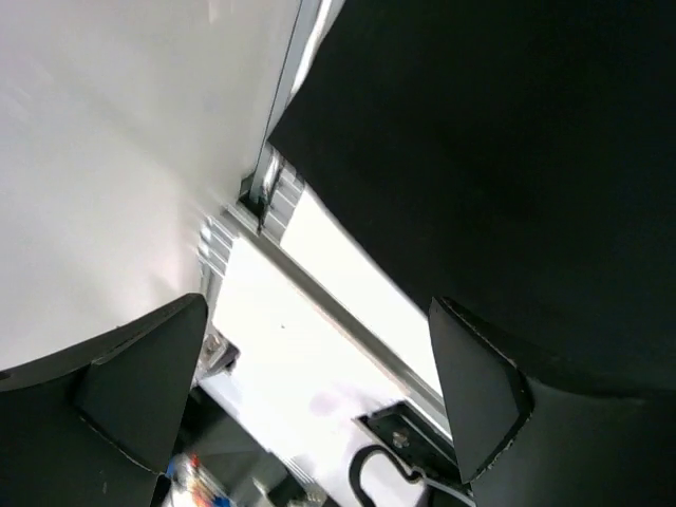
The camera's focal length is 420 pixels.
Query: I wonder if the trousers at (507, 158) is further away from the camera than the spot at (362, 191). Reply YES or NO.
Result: NO
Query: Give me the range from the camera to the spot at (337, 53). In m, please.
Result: The camera is 0.189 metres from the spot at (337, 53).
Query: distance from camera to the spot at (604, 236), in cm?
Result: That's 16.1 centimetres.
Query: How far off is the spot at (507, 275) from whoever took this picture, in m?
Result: That's 0.202 metres.
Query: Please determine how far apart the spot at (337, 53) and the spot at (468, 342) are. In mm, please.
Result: ~146 millimetres
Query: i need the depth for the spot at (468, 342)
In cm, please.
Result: It's 10.5 centimetres away.
